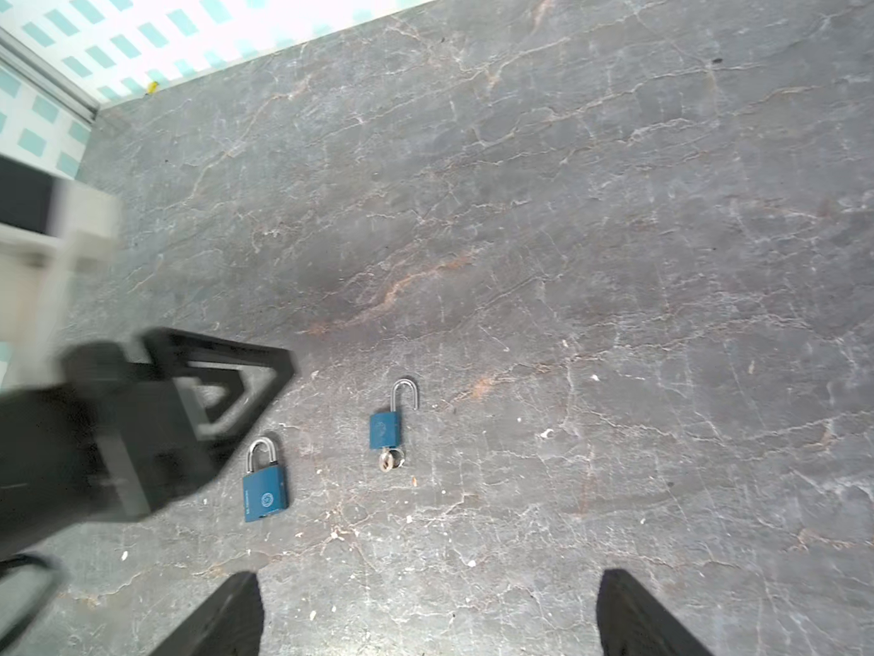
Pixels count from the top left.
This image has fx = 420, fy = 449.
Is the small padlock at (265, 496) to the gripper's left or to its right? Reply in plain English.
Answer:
Pretty sure it's left.
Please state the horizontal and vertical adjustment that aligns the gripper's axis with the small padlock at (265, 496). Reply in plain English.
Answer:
Move 5.1 in to the left and 6.2 in down.
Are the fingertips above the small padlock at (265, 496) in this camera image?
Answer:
No.
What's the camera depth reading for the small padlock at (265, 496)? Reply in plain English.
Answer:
About 13.5 in from the camera.
